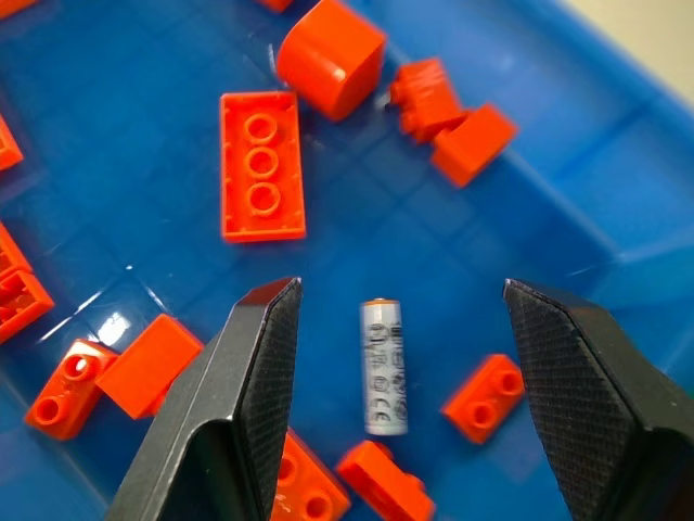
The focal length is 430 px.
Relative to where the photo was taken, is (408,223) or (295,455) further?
(408,223)

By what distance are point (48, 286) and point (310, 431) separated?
0.372ft

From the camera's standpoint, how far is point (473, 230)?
17.7cm

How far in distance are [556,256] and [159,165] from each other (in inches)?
6.59

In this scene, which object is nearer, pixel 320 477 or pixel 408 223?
pixel 320 477

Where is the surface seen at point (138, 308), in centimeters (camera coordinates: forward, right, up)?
(16.3, -7.8, -1.9)

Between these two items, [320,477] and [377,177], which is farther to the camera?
[377,177]

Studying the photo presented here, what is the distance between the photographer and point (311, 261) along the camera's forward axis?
17.0 centimetres

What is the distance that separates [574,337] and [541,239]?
0.374 feet

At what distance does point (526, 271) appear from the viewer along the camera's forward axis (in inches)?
6.78

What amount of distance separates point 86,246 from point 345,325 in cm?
10.6

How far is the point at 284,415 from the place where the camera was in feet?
0.268

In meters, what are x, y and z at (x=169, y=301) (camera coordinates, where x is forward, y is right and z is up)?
(0.164, -0.066, -0.016)

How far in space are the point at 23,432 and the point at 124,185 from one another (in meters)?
0.096

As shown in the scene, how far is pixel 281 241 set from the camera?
172 mm

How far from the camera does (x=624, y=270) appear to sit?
170mm

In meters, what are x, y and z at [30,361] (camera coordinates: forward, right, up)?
(0.153, -0.112, -0.037)

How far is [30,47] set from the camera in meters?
0.187

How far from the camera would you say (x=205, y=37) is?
0.637ft

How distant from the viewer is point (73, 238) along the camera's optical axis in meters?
0.167

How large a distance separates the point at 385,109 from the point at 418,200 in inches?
1.74
